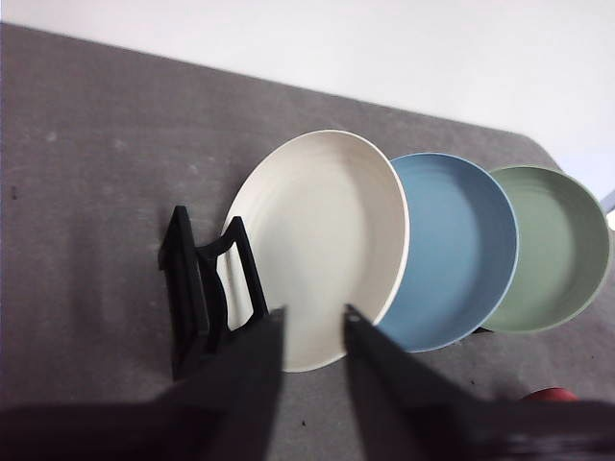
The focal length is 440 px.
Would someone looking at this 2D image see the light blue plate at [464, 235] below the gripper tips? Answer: no
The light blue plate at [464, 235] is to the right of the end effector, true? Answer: yes
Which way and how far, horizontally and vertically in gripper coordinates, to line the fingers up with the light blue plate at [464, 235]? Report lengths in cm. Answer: right 14.3 and down 7.9
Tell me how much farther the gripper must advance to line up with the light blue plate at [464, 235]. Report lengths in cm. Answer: 27.5
